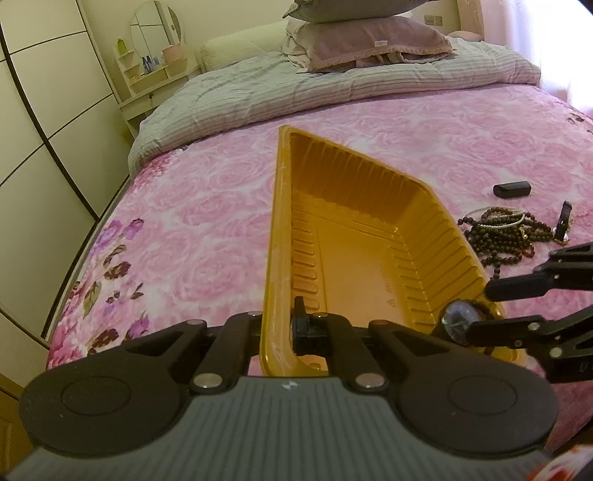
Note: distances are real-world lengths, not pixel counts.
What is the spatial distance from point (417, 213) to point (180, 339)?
294mm

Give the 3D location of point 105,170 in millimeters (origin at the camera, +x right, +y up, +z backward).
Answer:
(-1235, 430, -1514)

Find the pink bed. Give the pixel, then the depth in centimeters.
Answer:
(193,207), 47.1 centimeters

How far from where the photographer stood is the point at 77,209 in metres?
1.256

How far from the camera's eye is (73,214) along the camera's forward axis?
1.221 metres

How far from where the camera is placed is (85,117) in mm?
1329

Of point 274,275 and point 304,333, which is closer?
point 304,333

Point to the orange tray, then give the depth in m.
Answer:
[356,255], 0.256 m

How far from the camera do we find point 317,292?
205mm

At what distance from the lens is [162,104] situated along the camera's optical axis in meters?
0.934

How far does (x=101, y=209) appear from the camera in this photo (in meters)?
1.458

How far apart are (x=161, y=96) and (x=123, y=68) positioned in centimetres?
52.8

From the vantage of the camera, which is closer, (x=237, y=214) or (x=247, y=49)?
(x=237, y=214)

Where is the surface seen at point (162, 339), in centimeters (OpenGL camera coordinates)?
(-4.0, -3.3, -7.7)

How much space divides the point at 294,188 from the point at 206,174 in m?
0.327

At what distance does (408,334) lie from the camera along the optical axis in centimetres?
8.1

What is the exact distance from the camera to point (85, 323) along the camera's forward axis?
32.2 cm

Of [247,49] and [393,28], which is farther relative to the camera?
[247,49]

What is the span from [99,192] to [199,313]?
1.638 meters
